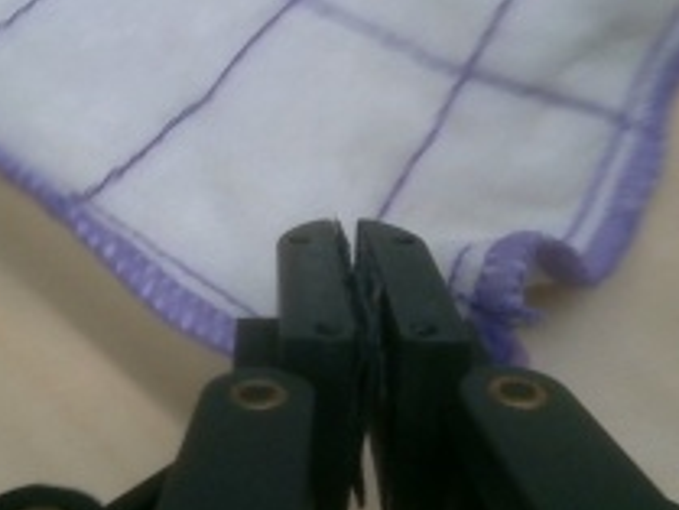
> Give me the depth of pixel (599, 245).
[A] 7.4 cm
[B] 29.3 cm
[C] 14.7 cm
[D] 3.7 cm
C
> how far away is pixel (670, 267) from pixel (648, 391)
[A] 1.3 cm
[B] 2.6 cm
B
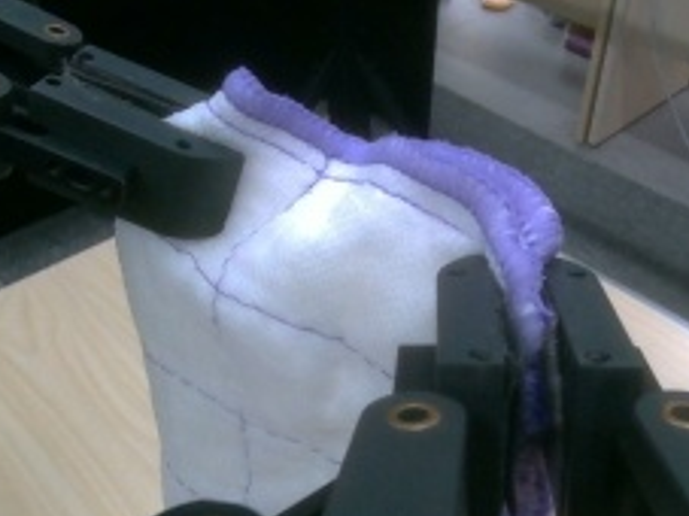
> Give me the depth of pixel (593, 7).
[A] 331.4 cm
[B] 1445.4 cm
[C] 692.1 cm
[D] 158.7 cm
D
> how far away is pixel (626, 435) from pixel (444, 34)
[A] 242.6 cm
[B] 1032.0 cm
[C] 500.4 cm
A
